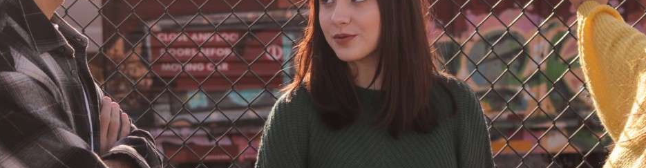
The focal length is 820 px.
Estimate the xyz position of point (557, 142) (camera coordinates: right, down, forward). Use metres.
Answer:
(1.87, 0.46, 6.42)

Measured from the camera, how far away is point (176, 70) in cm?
640

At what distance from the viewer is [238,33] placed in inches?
248

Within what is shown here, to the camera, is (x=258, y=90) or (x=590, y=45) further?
(x=258, y=90)

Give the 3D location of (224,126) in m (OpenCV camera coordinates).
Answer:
(-0.75, 0.33, 6.34)

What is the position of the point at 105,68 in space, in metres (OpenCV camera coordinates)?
(-1.62, -0.11, 6.23)

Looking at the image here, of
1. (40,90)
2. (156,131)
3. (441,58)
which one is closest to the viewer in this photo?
(40,90)

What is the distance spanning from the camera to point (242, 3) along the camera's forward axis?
626 cm

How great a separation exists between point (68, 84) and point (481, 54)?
4.94 metres

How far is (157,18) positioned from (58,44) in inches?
182

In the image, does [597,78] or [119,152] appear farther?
[597,78]

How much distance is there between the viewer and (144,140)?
6.60ft

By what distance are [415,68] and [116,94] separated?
182 inches

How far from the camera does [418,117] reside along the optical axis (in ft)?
6.20

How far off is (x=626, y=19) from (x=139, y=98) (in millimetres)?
3927

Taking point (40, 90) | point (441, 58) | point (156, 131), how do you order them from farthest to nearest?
point (156, 131), point (441, 58), point (40, 90)

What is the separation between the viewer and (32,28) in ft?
5.91

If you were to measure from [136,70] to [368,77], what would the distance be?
15.2 feet

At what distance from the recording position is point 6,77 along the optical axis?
169 centimetres

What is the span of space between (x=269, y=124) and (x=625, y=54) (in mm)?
1154

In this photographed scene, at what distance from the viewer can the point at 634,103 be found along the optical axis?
7.52 feet

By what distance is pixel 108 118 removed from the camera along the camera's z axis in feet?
6.60

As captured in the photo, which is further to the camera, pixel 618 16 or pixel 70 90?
pixel 618 16
